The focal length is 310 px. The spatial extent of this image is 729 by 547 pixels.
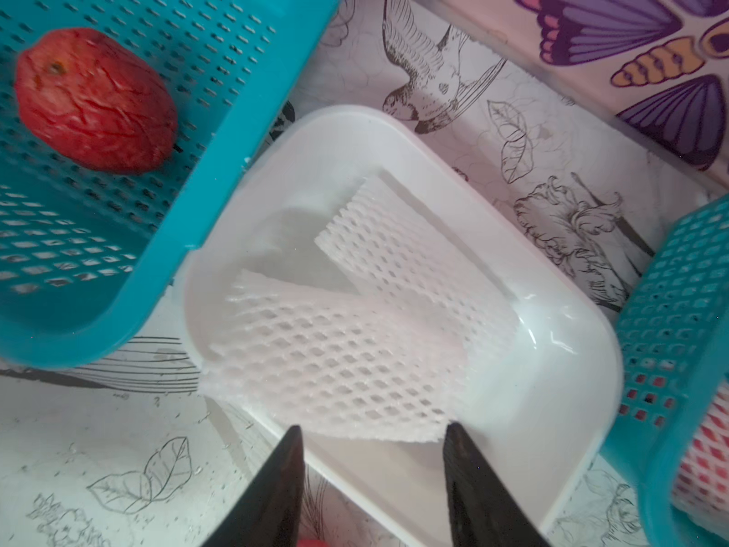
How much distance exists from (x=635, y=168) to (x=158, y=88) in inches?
14.45

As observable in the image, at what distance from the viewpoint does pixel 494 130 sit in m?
0.247

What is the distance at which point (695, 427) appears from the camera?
0.453 ft

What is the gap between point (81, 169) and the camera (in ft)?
0.706

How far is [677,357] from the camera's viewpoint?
162 millimetres

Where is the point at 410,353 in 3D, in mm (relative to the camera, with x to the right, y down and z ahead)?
(26, 41, 172)

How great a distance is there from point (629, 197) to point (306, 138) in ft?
0.897

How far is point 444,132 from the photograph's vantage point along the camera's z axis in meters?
0.243

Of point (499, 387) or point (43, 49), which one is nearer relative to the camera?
point (43, 49)

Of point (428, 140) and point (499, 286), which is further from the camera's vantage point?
point (428, 140)

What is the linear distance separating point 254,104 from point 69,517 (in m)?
0.272

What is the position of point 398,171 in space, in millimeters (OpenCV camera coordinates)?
(22, -61, 194)

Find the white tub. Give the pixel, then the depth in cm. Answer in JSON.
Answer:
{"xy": [575, 369], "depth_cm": 19.7}

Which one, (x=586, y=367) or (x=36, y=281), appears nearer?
(x=36, y=281)

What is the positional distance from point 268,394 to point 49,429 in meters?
0.175

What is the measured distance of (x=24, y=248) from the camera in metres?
0.153

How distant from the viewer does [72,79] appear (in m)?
0.158

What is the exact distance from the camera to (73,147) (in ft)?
0.551
